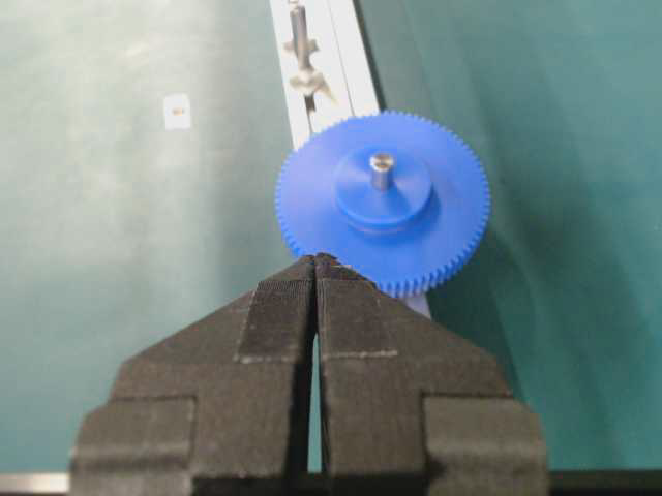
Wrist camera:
Input: Which is nearest the camera out of the point at (428,272) and the point at (129,29)?
Output: point at (428,272)
Input: Could you estimate how far the point at (634,176) is from the camera, in cm? Number only.
Output: 43.2
Input: how far away is the point at (452,102) from the camera in this shot
[cm] Number only.
Output: 47.1
Input: When you look at this photo, can you tell me which of the two, the point at (613,22) or the point at (136,234), is positioned farther away from the camera that took it?
Output: point at (613,22)
